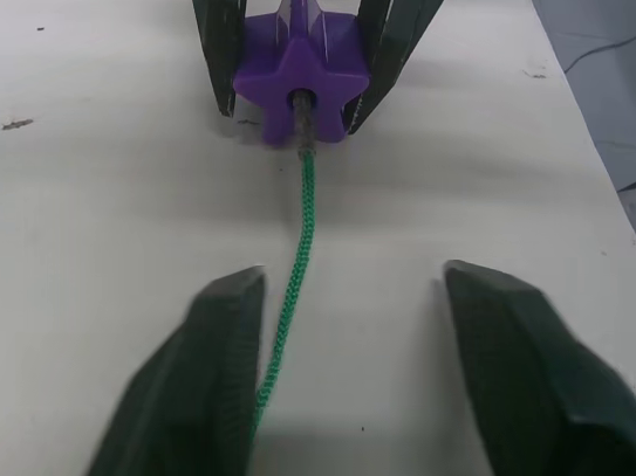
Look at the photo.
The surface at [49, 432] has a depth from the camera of eight centimetres.
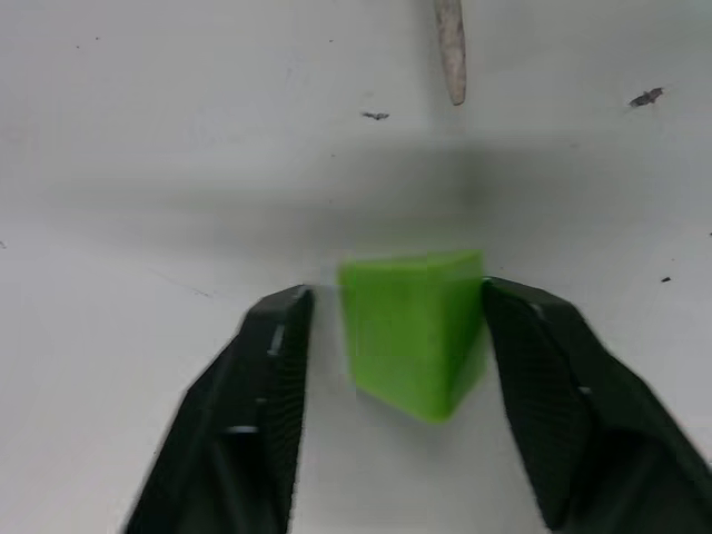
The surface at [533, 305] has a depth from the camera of eight centimetres.
